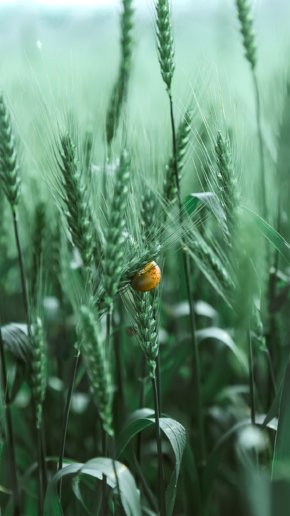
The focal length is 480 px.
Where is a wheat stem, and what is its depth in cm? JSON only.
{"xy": [260, 149], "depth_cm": 38.3}
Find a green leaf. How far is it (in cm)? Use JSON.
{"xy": [220, 452], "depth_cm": 33.4}
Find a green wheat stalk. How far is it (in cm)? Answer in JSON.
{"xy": [114, 232], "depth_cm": 23.4}
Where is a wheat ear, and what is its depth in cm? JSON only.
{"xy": [76, 199], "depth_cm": 28.1}
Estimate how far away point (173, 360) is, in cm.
39.0
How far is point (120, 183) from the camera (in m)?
0.235
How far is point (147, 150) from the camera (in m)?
0.358
